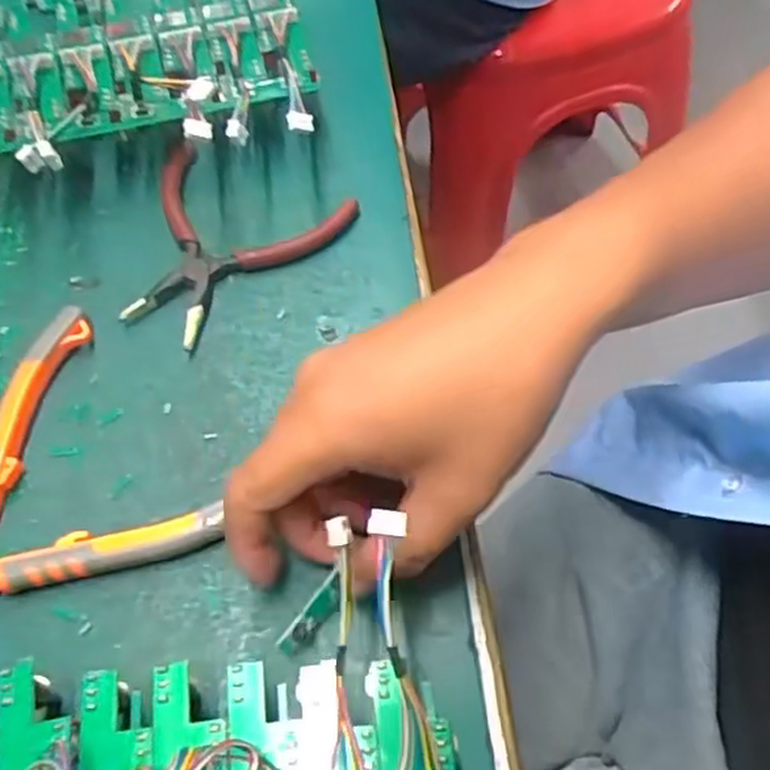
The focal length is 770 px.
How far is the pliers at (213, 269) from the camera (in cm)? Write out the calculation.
Edges: (192, 142), (127, 323)
Actual size parallel to the image plane ~ 9.7 cm
Size in the image = sqrt((192 - 127)**2 + (323 - 142)**2) = 192 px
Depth = focal length * actual size / size in the image = 770 * 9.7 / 192 = 38.9 cm
